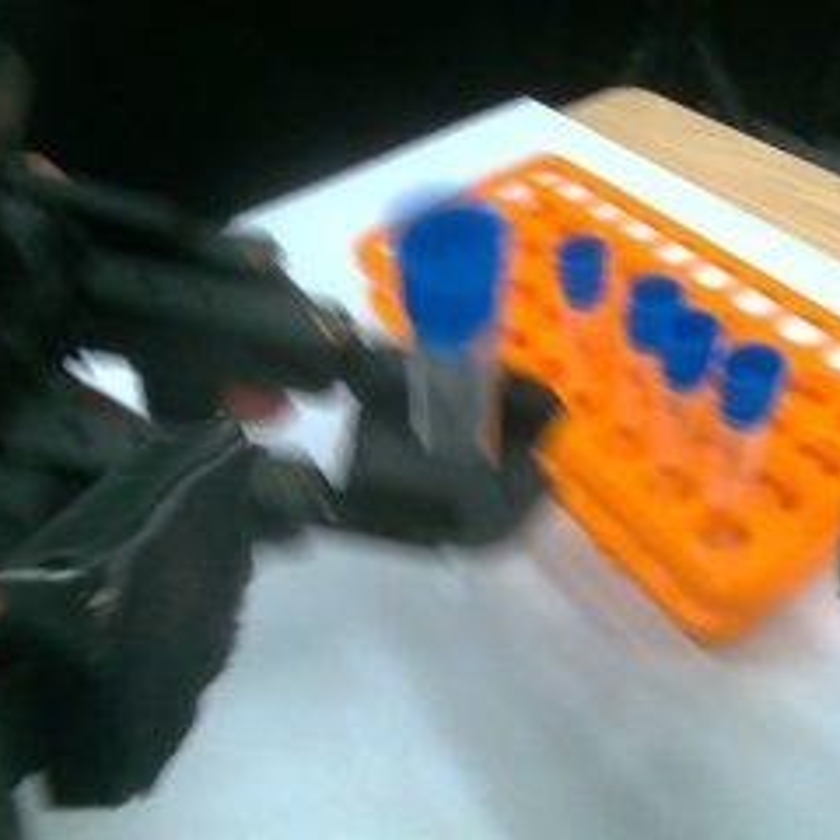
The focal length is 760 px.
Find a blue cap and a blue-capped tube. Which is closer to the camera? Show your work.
Blue cap: at (754, 376), depth ≈ 18.3 cm
Blue-capped tube: at (442, 379), depth ≈ 13.1 cm
Compare the depths: 13.1 < 18.3
Closer: blue-capped tube
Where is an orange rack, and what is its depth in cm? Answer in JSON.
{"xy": [715, 586], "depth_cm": 22.2}
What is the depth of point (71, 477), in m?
0.12
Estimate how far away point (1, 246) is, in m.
0.13
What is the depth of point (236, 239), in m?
0.15
